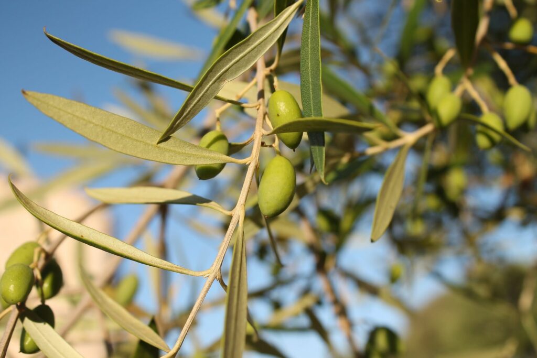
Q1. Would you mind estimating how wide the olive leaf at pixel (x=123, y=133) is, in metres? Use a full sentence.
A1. Width-wise, the olive leaf at pixel (x=123, y=133) comes in at 0.010 metres.

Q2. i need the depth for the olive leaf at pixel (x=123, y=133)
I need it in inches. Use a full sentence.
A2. Looking through the camera, the olive leaf at pixel (x=123, y=133) is about 8.2 inches away.

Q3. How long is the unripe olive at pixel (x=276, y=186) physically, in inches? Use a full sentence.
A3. Taking its longest dimension, the unripe olive at pixel (x=276, y=186) measures about 0.7 inches.

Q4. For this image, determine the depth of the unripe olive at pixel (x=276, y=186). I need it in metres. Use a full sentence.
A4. From the viewpoint of this photo, the unripe olive at pixel (x=276, y=186) is 0.203 metres away.

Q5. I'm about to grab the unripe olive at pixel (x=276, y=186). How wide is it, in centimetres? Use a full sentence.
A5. Measured across, the unripe olive at pixel (x=276, y=186) comes to 1.0 centimetres.

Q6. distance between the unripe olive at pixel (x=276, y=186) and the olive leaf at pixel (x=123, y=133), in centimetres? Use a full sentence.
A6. Going straight from the unripe olive at pixel (x=276, y=186) to the olive leaf at pixel (x=123, y=133) covers 4.7 centimetres.

